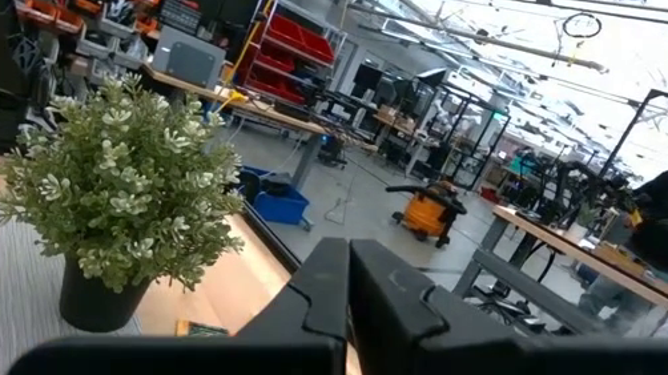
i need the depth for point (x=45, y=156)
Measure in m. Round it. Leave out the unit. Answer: 0.31
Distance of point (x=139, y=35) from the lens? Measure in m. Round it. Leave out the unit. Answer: 2.01
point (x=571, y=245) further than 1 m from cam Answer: Yes
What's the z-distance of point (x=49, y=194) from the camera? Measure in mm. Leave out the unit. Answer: 281
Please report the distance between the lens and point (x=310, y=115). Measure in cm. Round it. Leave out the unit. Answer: 320
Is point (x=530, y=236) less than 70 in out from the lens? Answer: No
